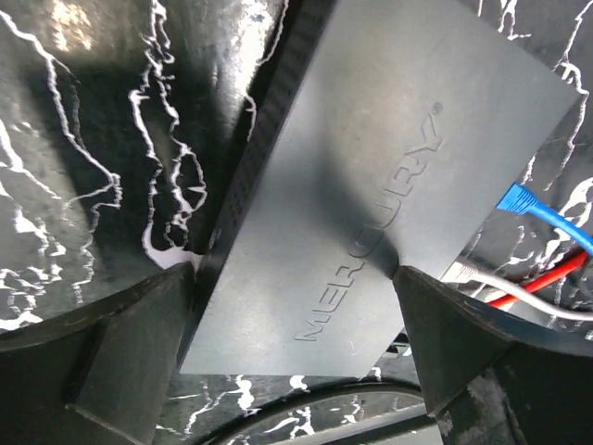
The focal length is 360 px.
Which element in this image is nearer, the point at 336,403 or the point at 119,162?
the point at 119,162

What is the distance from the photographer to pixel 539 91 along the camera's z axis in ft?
0.379

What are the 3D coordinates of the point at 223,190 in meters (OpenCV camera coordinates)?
(-0.028, -0.013, 0.136)

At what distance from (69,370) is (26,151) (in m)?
0.075

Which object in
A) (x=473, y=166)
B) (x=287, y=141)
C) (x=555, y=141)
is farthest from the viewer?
(x=555, y=141)

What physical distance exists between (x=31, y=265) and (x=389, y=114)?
13.5 cm

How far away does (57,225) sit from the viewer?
0.124m

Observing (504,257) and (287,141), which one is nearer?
(287,141)

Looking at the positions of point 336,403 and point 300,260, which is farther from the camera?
point 336,403

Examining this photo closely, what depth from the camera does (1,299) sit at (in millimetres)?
133

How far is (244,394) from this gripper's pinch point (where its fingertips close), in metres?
0.106

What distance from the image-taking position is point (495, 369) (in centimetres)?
7.7

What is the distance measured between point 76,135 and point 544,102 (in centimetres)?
15.1

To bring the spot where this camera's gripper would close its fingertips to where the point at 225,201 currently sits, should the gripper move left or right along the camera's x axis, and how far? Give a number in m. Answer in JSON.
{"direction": "left", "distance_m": 0.025}

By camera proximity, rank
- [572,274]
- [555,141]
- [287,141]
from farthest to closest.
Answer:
[572,274]
[555,141]
[287,141]

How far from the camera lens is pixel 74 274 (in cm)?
13.6

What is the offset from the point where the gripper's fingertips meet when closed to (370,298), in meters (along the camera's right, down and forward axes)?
(0.032, 0.011, 0.003)

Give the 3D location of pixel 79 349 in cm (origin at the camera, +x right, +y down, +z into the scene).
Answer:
(-4.4, 2.5, 7.2)

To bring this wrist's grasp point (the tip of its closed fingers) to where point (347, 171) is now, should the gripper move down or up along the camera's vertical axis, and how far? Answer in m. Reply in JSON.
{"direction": "up", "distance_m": 0.037}

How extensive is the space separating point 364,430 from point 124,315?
26.6 centimetres

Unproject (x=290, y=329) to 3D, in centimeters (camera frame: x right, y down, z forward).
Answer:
(-0.3, 4.3, 15.0)

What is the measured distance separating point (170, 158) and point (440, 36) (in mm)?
91

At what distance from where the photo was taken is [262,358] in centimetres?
15.4

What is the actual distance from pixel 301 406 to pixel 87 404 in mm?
183

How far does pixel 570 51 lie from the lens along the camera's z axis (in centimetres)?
14.6

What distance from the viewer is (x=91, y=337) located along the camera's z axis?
0.076 meters

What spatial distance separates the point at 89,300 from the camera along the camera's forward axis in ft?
0.476
